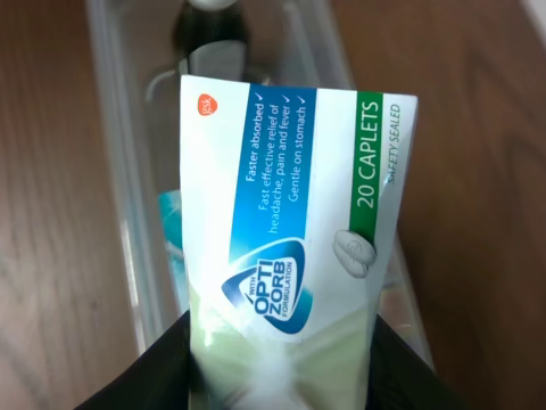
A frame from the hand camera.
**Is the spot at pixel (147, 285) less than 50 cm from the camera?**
yes

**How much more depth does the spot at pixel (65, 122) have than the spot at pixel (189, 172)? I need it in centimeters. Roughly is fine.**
approx. 20 cm

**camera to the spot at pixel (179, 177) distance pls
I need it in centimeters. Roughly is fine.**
approx. 28 cm

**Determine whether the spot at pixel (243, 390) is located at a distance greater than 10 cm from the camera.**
no

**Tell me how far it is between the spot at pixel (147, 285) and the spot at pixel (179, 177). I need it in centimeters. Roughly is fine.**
approx. 8 cm

